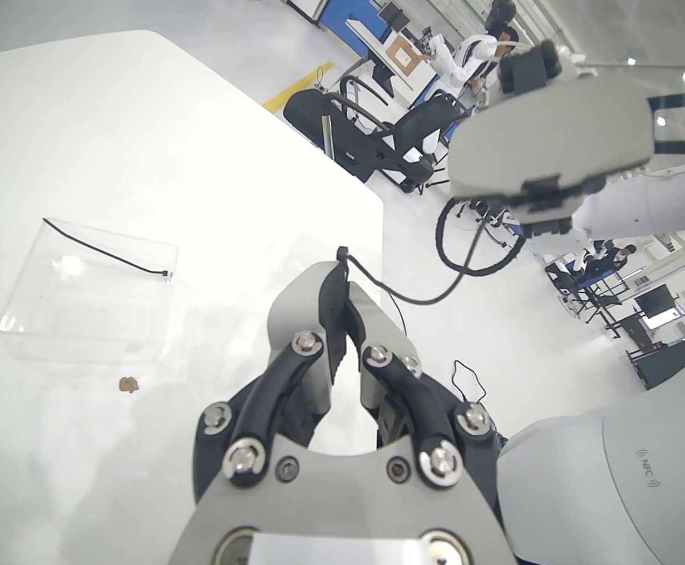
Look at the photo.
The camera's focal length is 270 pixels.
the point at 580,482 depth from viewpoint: 28.5 centimetres
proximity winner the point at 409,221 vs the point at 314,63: the point at 409,221
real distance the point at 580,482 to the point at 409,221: 256.0 centimetres
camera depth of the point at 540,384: 229.9 centimetres
